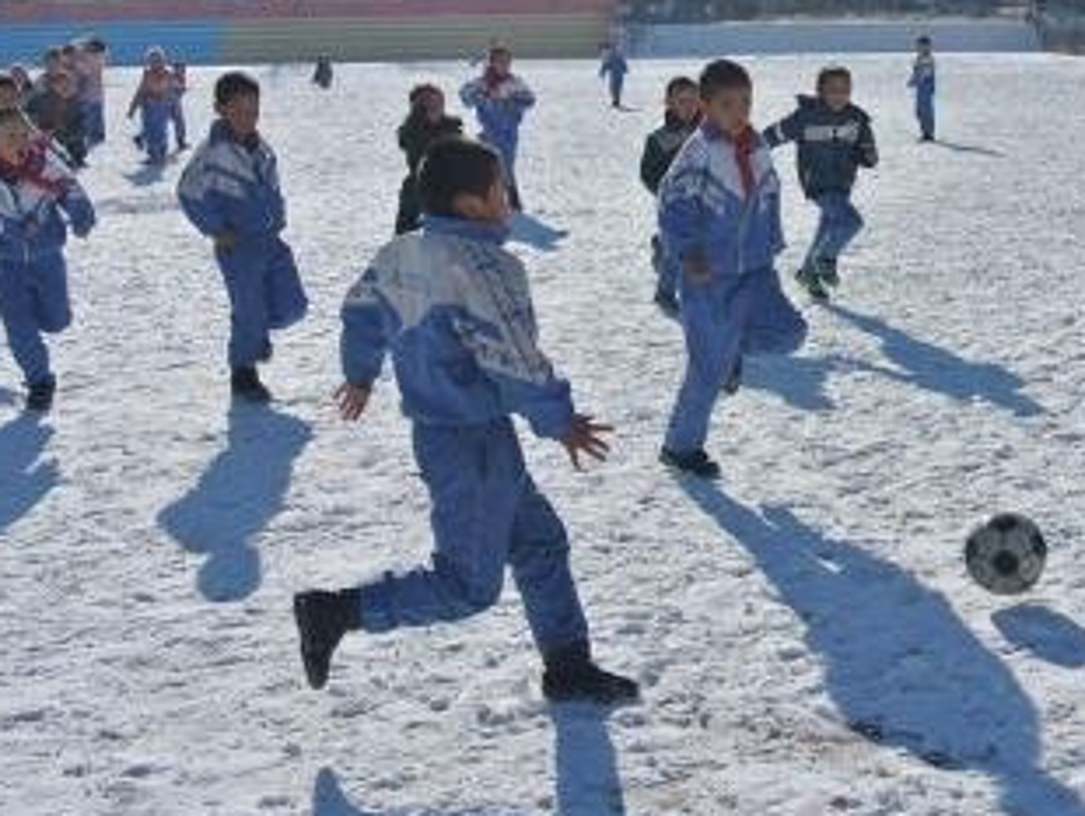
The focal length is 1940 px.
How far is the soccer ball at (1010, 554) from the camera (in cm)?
614.1
